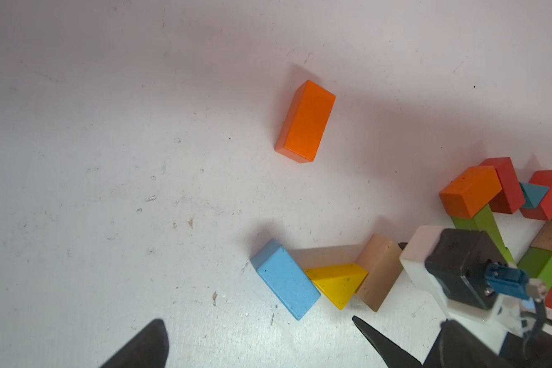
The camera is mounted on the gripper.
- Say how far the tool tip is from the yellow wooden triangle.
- roughly 0.159 metres
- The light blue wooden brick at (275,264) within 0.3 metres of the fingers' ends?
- yes
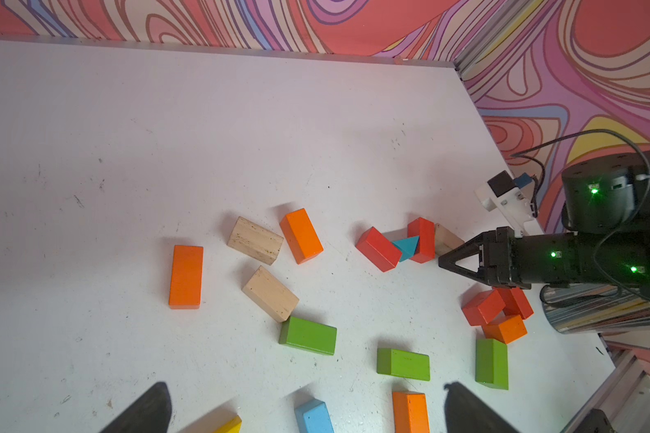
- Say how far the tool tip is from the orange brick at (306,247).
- roughly 0.259 metres
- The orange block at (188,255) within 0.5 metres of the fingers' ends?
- yes
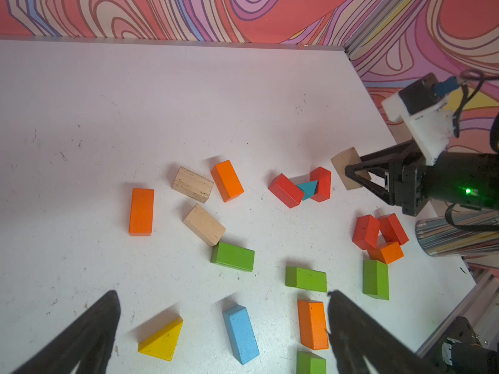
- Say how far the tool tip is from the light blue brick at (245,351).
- roughly 0.244 metres
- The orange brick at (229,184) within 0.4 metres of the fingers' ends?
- yes
